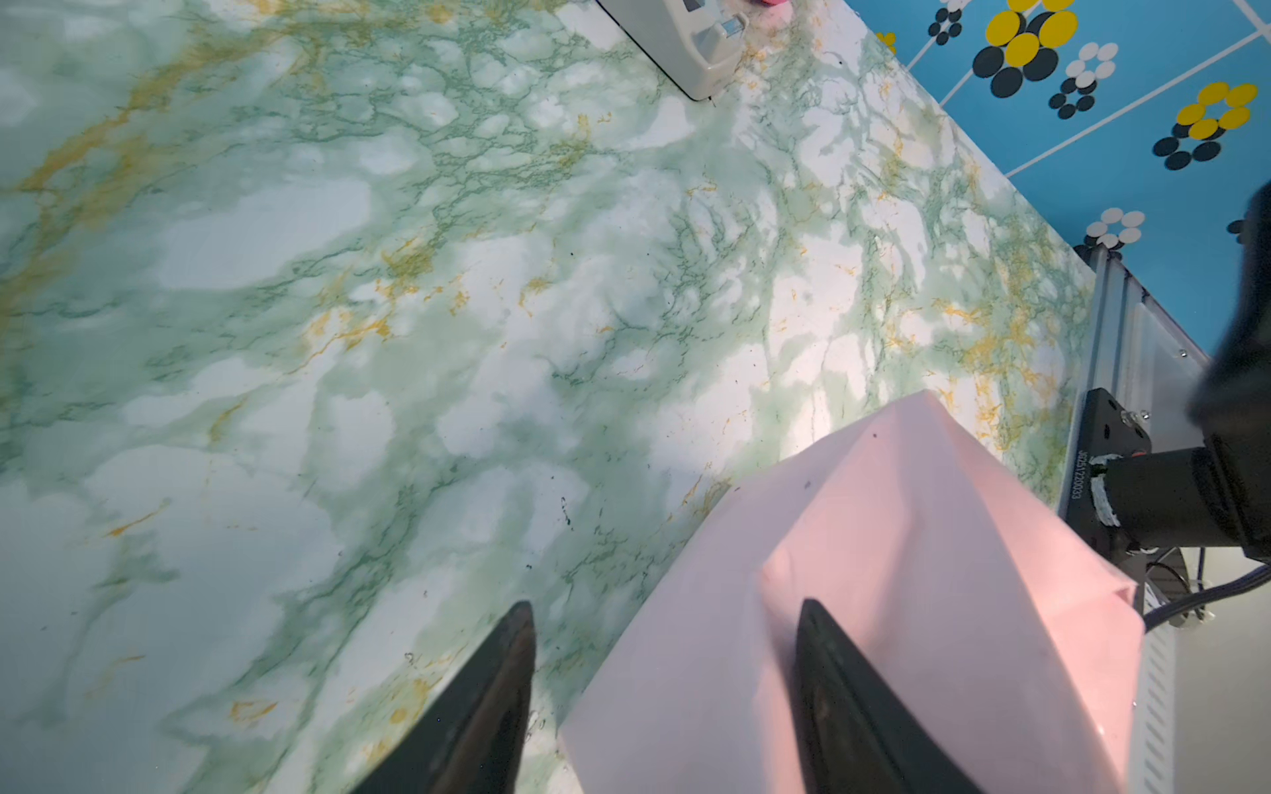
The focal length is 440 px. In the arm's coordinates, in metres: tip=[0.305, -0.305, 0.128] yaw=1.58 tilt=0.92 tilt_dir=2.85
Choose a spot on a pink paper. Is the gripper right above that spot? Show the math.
Pink paper: at (894, 525)
Where the gripper would land: (561, 598)
Gap right in the picture ≈ 0.055 m
Gap up in the picture ≈ 0.019 m
Picture right, in the arm's axes = (cos(yaw), sin(yaw)) = (cos(1.58), sin(1.58)) = (-0.009, 1.000)
Picture up, in the arm's axes = (-sin(yaw), cos(yaw)) = (-1.000, -0.009)
Move = gap right × picture right + gap up × picture up = 0.055 × (-0.009, 1.000) + 0.019 × (-1.000, -0.009) = (-0.019, 0.055) m
New position = tip + move = (0.305, -0.305) + (-0.019, 0.055) = (0.286, -0.250) m
Distance to move = √((-0.019)² + 0.055²) = 0.058 m
Lined up (within 0.02 m)? 0.058 ≥ 0.02, so no
